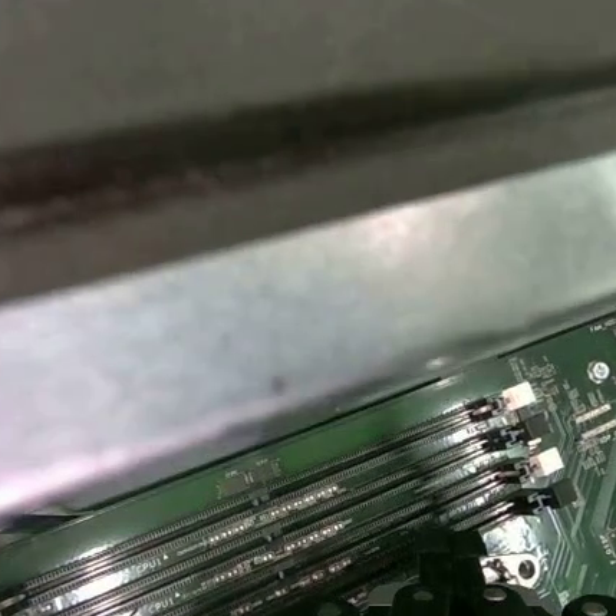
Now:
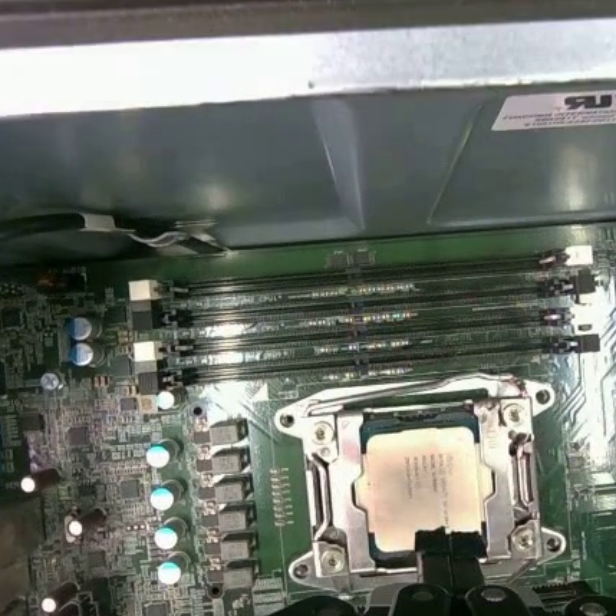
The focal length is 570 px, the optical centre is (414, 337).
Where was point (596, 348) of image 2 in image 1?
[572, 493]
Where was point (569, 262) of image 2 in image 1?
[510, 406]
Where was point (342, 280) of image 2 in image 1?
[246, 509]
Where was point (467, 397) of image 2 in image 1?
hidden
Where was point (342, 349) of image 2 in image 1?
[268, 599]
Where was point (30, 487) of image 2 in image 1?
out of view
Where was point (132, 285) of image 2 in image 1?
out of view
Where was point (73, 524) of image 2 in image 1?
out of view
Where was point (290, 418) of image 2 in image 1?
out of view
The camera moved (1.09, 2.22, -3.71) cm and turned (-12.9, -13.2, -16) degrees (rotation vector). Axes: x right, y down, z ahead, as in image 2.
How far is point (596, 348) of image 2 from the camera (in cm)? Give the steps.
Match in image 1: (572, 493)
Lens distortion: small
Corrected for the turn = (572, 493) rotated by (12.9, 13.2, 16) degrees = (678, 427)
Disparity in x = 678 − 596 = 82 px
Pixels from centre = 678 − 414 = 264 px
Depth = (focal length × move right − pixels from centre × move ahead) ÷ disparity = (570 × 1.09 − 264 × (-3.71)) ÷ 82 = (621.3 − (-979.44)) ÷ 82 = 1600.74 ÷ 82 = 19.5 cm
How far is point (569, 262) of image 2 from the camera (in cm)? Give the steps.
Match in image 1: (510, 406)
Lens distortion: small
Corrected for the turn = (510, 406) rotated by (12.9, 13.2, 16) degrees = (644, 323)
Disparity in x = 644 − 569 = 75 px
Pixels from centre = 644 − 414 = 230 px
Depth = (focal length × move right − pixels from centre × move ahead) ÷ disparity = (570 × 1.09 − 230 × (-3.71)) ÷ 75 = (621.3 − (-853.3)) ÷ 75 = 1474.6 ÷ 75 = 19.7 cm
